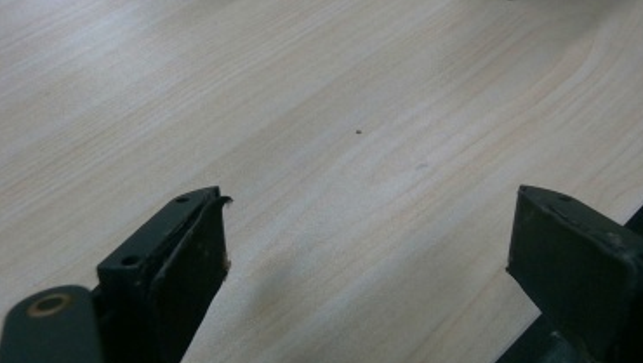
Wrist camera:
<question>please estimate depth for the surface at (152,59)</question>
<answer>0.167 m</answer>
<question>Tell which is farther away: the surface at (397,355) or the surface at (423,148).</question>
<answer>the surface at (423,148)</answer>
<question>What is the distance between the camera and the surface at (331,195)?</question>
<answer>0.135 m</answer>
